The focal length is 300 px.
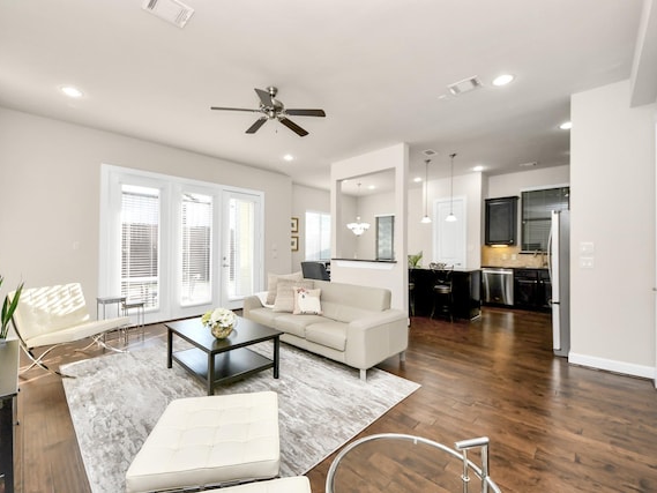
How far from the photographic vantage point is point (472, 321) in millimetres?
5222

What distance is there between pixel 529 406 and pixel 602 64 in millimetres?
3044

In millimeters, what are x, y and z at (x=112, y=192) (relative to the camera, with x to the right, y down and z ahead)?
(-3198, -801, 4444)

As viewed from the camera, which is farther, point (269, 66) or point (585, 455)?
point (269, 66)

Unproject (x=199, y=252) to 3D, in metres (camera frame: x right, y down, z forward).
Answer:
(-2.34, 0.11, 5.45)

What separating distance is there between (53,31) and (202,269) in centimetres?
381

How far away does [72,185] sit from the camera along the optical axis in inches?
161

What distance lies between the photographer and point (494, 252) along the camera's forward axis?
691cm

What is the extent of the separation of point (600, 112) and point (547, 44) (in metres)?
1.25

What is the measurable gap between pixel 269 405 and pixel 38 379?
265 centimetres

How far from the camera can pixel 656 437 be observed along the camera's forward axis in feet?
6.75

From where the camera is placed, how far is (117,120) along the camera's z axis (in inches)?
157

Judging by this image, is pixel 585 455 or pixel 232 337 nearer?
pixel 585 455

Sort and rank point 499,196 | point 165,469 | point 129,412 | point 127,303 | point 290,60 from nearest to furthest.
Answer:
point 165,469
point 129,412
point 290,60
point 127,303
point 499,196

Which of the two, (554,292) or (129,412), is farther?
(554,292)

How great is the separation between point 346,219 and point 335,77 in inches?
264

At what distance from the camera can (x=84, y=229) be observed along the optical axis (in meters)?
4.21

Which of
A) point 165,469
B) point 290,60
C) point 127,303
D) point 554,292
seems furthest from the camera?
point 127,303

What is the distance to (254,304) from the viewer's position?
4.20 metres

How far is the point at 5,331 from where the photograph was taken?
2316mm

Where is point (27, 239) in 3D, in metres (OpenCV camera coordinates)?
(-3.80, -0.09, 3.77)

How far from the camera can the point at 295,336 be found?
350cm

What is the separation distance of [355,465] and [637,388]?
2852 millimetres
